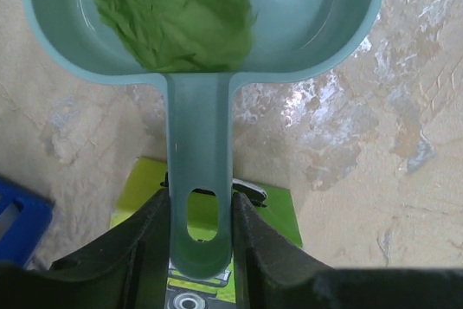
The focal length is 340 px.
Measured point to point, the teal plastic dustpan at 312,23 and the handle at 199,97 are 6 cm apart.
Along its longest axis, the handle measures 8 cm.
From the lens, the handle is about 13 cm away.
The z-distance from the camera to the teal plastic dustpan is 15 cm.
